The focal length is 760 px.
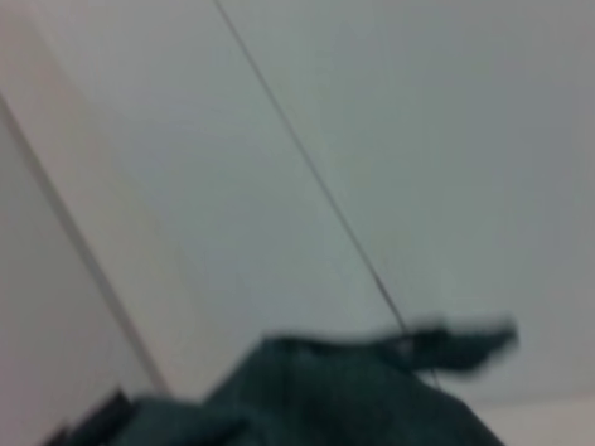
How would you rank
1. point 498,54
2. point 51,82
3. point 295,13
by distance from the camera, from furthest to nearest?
1. point 51,82
2. point 295,13
3. point 498,54

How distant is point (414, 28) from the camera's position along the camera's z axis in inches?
21.44

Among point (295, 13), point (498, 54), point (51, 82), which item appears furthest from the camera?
point (51, 82)

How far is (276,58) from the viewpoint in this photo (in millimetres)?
676

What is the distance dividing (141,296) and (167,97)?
0.429 meters

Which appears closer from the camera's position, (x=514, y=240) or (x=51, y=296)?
(x=514, y=240)

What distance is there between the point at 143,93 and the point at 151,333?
0.465m

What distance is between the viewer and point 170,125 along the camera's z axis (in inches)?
34.43

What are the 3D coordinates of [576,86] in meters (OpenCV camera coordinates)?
(0.174, -0.086, 0.472)

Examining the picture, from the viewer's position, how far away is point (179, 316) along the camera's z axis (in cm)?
110.0

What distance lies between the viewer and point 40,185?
4.411 ft

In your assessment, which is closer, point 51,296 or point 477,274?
point 477,274

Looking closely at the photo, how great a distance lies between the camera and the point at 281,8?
25.33 inches

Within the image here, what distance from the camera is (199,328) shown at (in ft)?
3.468

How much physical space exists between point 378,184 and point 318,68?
0.110 m

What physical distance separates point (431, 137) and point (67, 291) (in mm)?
925

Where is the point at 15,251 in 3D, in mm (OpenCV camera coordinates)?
(-475, 48, 1328)

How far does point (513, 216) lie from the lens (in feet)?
1.813

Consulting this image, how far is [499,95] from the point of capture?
0.515 m

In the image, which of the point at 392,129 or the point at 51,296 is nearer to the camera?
the point at 392,129

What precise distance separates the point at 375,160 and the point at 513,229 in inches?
5.33

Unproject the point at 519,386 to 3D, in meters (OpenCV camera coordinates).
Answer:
(0.185, 0.136, 0.628)

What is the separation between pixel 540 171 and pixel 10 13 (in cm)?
85.9
